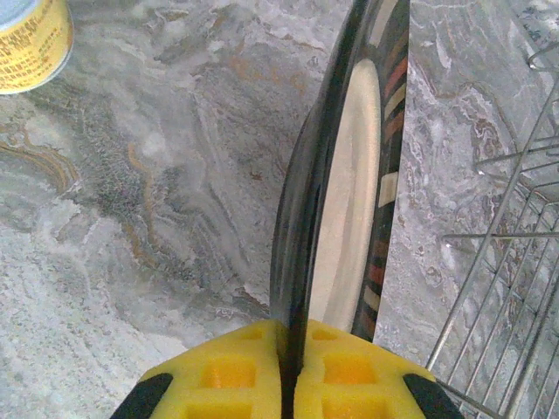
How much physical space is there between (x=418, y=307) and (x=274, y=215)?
0.16 metres

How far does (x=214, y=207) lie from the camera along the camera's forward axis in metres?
0.22

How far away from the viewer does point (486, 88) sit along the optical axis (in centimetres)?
33.4

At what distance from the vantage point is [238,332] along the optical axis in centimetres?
8.1

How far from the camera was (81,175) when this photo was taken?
0.607 ft

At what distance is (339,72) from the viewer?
7.2 cm

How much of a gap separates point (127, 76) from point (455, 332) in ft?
1.10

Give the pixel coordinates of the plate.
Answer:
(346, 201)

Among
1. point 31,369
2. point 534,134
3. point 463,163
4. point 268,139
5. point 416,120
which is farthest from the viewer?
point 534,134

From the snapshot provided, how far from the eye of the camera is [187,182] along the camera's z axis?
209 millimetres

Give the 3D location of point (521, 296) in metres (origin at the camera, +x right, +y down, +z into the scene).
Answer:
(0.251, 0.091, 0.359)

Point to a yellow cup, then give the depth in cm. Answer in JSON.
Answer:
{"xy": [31, 38], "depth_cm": 13.8}

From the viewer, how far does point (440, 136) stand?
0.30 meters

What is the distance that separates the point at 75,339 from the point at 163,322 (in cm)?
4.6

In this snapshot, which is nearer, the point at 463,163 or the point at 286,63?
the point at 286,63

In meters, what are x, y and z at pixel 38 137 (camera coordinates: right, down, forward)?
(-0.127, -0.038, 0.176)

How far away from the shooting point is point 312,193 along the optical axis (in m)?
0.07

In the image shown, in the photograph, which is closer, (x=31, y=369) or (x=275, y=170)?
(x=31, y=369)

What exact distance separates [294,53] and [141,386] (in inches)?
9.16
